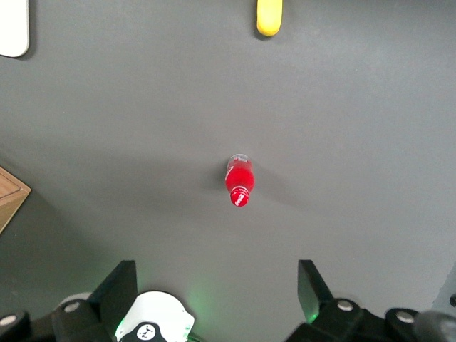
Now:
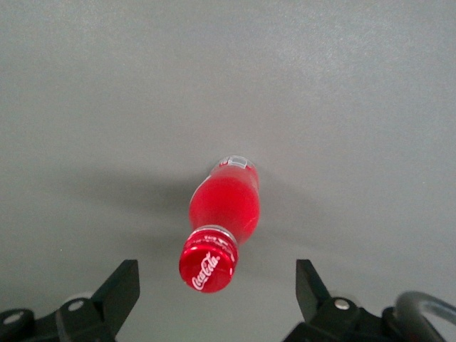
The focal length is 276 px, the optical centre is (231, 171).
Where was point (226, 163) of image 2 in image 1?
[237, 159]
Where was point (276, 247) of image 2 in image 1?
[260, 202]
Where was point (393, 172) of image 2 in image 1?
[320, 165]
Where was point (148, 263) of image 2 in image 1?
[192, 210]
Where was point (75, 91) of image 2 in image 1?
[158, 119]
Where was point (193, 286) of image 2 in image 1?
[235, 204]
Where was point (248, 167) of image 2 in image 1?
[247, 161]
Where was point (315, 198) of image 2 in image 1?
[281, 177]
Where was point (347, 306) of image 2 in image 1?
on the gripper
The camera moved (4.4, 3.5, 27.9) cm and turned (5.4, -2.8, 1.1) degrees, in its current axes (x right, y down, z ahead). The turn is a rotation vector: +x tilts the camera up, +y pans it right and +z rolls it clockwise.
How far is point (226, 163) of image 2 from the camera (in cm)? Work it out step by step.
Match in image 1: (237, 159)
Lens distortion: small
Without the rotation = (237, 159) rotated by (-5.4, 2.8, -1.1) degrees = (251, 185)
Parallax in x = 251 - 226 = 25 px
Pixels from centre = 251 - 231 = 20 px
Depth = (focal length × move right - pixels from centre × move ahead) / parallax = (276 × 4.4 - 20 × 27.9) / 25 = (1214.4 - 558) / 25 = 656.4 / 25 = 26.3 cm
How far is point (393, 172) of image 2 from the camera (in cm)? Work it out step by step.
Match in image 1: (320, 165)
Lens distortion: small
Without the rotation = (320, 165) rotated by (-5.4, 2.8, -1.1) degrees = (335, 189)
Parallax in x = 335 - 393 = -58 px
Pixels from centre = 335 - 231 = 104 px
Depth = (focal length × move right - pixels from centre × move ahead) / parallax = (276 × 4.4 - 104 × 27.9) / (-58) = (1214.4 - 2901.6) / (-58) = -1687.2 / (-58) = 29.1 cm
